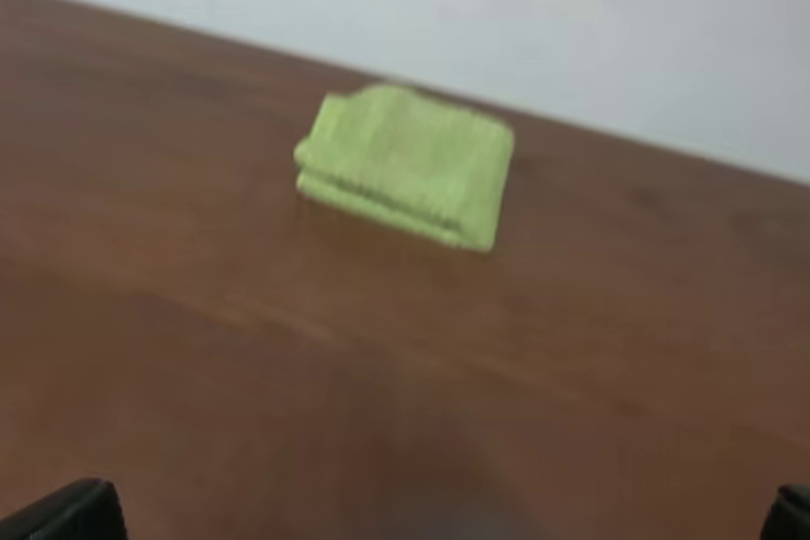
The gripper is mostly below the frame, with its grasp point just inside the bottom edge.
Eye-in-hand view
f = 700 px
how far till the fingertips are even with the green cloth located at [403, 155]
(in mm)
442 mm
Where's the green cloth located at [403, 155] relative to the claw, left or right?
left
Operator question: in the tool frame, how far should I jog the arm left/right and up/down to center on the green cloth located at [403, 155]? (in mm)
25 mm to the left, 81 mm down
